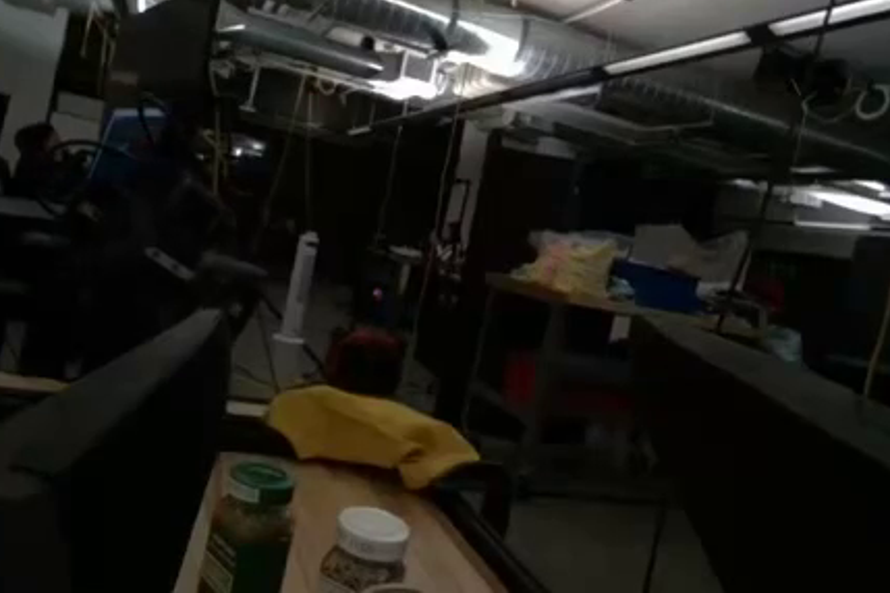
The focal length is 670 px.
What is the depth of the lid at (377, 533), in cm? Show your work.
Actual span ~ 4.3 cm
Endpoints: (339, 533), (409, 533)
Apparent span = 409 - 339 = 70 px
Distance = focal length * actual span / apparent span = 670 * 4.3 / 70 = 41.2 cm
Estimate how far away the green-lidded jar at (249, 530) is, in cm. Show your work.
Actual span ~ 5.3 cm
Endpoints: (213, 523), (292, 540)
Apparent span = sqrt((292 - 213)**2 + (540 - 523)**2) = 81 px
Distance = focal length * actual span / apparent span = 670 * 5.3 / 81 = 43.8 cm
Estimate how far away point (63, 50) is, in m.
4.96
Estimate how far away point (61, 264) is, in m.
1.09
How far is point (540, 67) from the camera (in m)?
4.36
